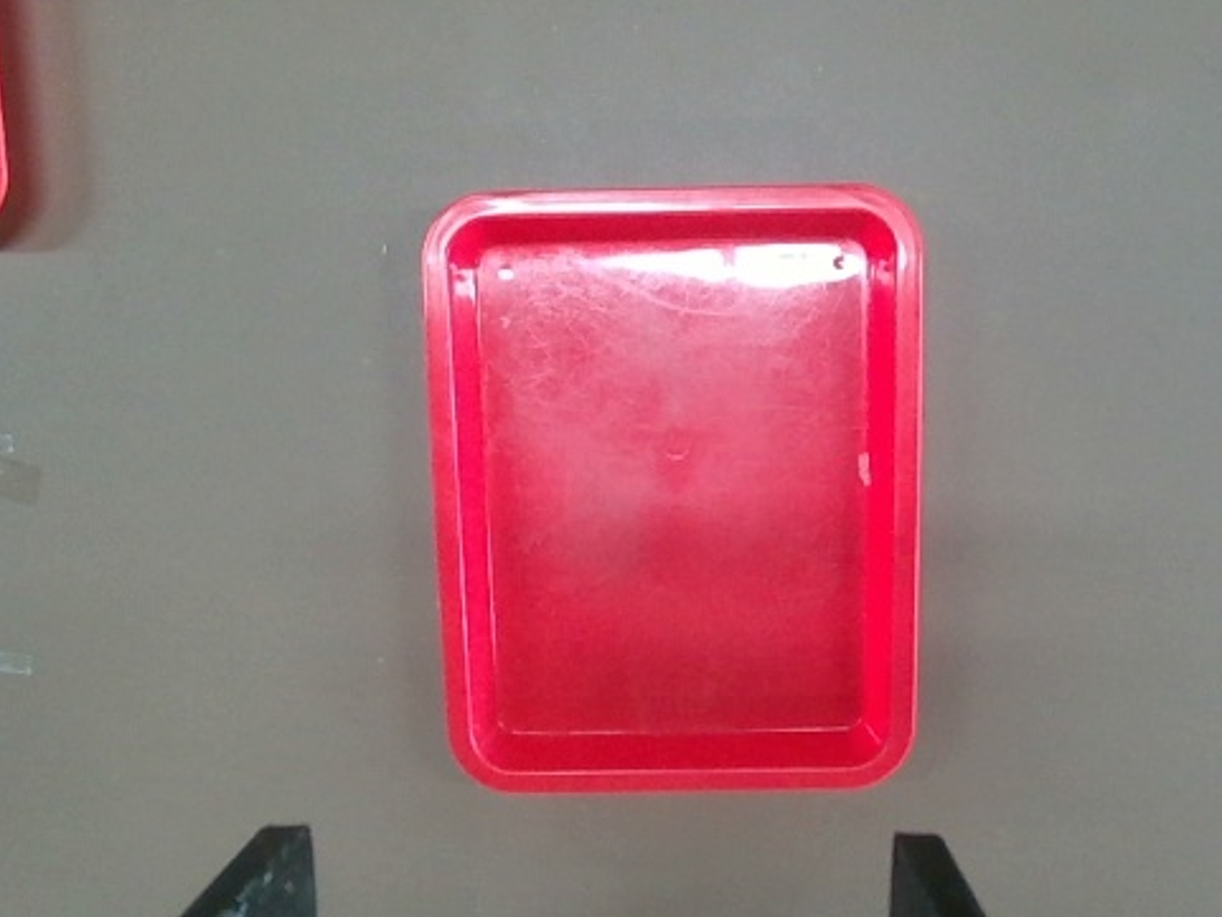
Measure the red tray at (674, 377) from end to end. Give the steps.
Real size ≈ 32.9 cm
Edges: (671, 191), (682, 788)
Size in pixels = sqrt((682 - 671)^2 + (788 - 191)^2) = 597 px
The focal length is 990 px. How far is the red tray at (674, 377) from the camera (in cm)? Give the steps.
Depth = focal length * real size / size in pixels = 990 * 32.9 / 597 = 54.6 cm
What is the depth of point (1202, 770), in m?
0.58
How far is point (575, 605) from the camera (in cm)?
57.5
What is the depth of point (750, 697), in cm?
58.1
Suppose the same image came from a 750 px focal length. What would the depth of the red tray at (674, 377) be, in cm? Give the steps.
Depth = focal length * real size / size in pixels = 750 * 32.9 / 597 = 41.3 cm
